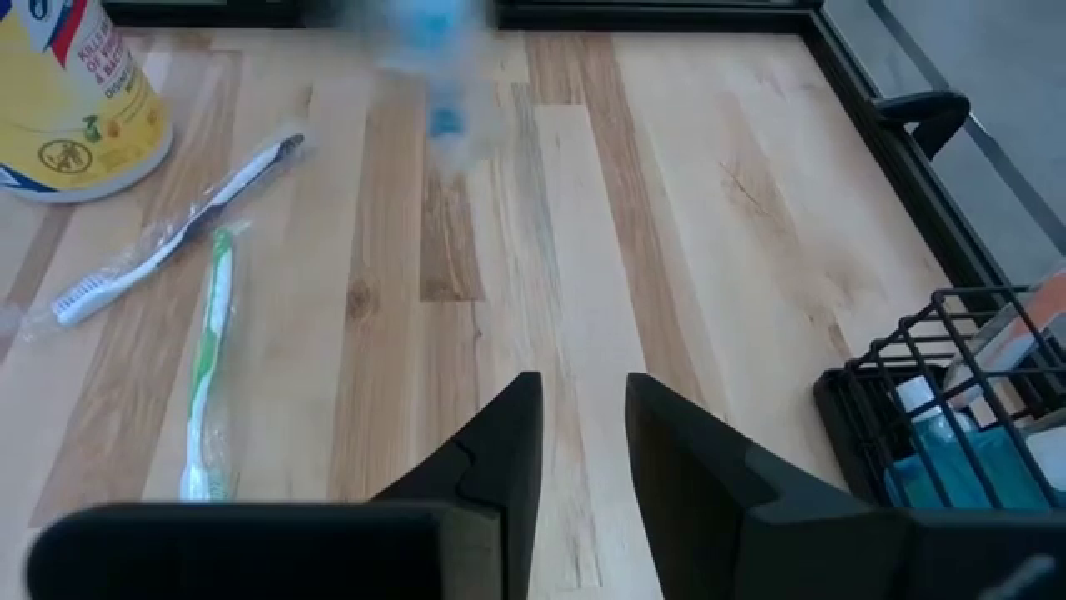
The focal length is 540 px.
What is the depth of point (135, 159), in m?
0.352
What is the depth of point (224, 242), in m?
0.341
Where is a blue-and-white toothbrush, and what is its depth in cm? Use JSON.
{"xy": [94, 292], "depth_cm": 30.7}
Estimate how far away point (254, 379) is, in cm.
29.6
